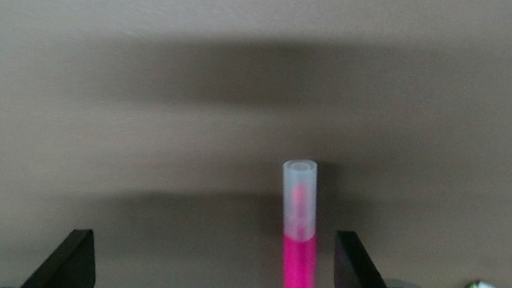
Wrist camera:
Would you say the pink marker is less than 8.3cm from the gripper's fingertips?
yes
